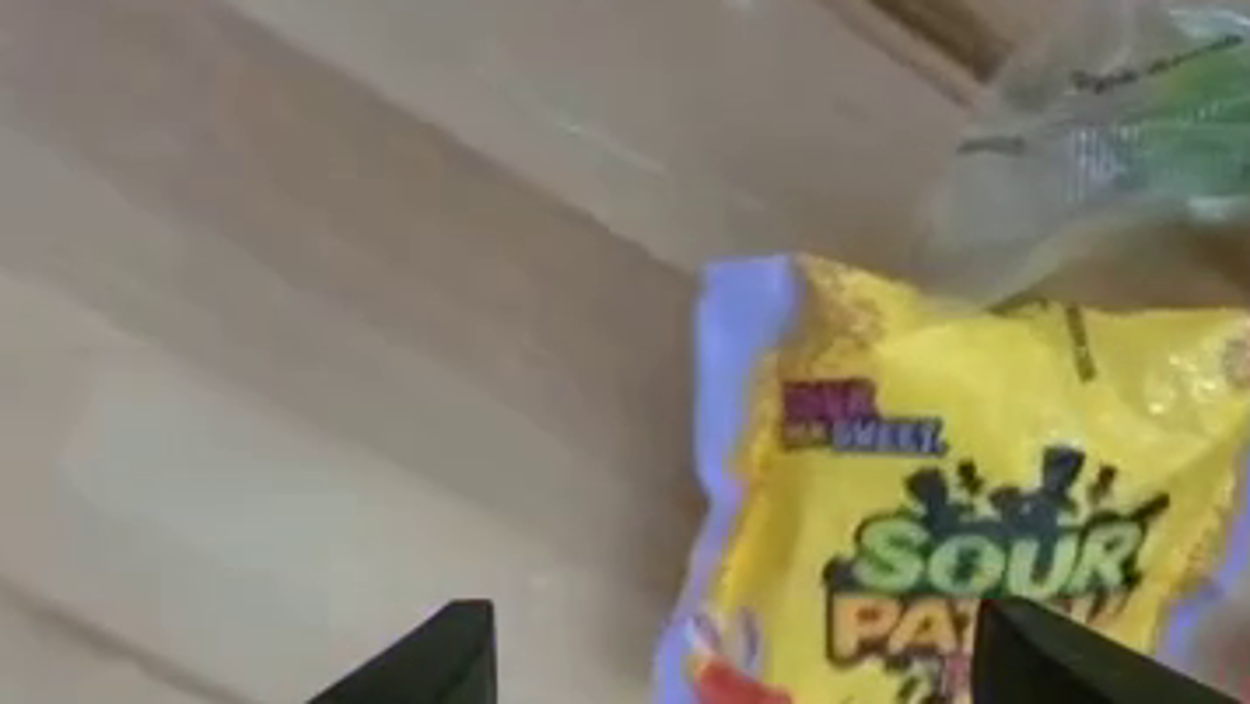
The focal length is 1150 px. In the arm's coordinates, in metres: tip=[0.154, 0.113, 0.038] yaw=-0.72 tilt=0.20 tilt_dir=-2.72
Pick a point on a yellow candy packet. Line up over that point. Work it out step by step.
Yellow candy packet: pixel (957, 453)
Where the gripper would land: (772, 505)
Offset right in the picture ≈ 0.020 m
Offset up in the picture ≈ 0.008 m
Picture right, in the arm's axes = (cos(yaw), sin(yaw)) = (cos(-0.72), sin(-0.72)) = (0.752, -0.659)
Picture up, in the arm's axes = (-sin(yaw), cos(yaw)) = (0.659, 0.752)
Move = offset right × picture right + offset up × picture up = 0.020 × (0.752, -0.659) + 0.008 × (0.659, 0.752) = (0.020, -0.007) m
New position = tip + move = (0.154, 0.113) + (0.020, -0.007) = (0.174, 0.106) m
Length of the move = √(0.020² + (-0.007)²) = 0.021 m
Lined up before moving (within 0.02 m)? 0.021 ≥ 0.02, so no
